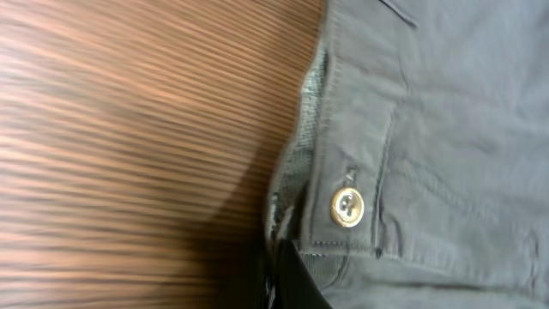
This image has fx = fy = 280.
In terms of distance from the camera, by what margin does pixel (340,243) exceed pixel (58,35)? [mm]
The depth offset of pixel (340,243) relative to pixel (58,35) is 52mm.
Check whether the distance from the camera to pixel (109,14) is below 60mm. Return a boolean.
False
Tell me: pixel (418,120) or pixel (15,280), which is nearer the camera?
Weighing pixel (418,120) against pixel (15,280) for camera distance, the nearer is pixel (15,280).
Please estimate how far pixel (418,120) lies from pixel (340,243). [mm]
The Euclidean distance from pixel (418,120) to pixel (340,243) measures 79mm.
